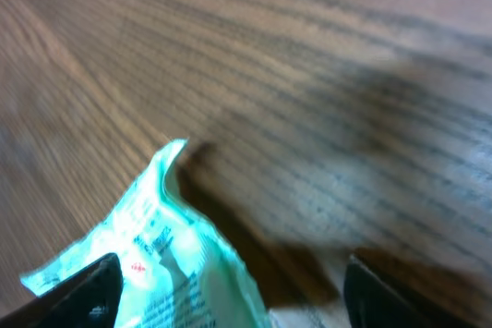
The separation between the fingertips and the green packet measures 13 mm.
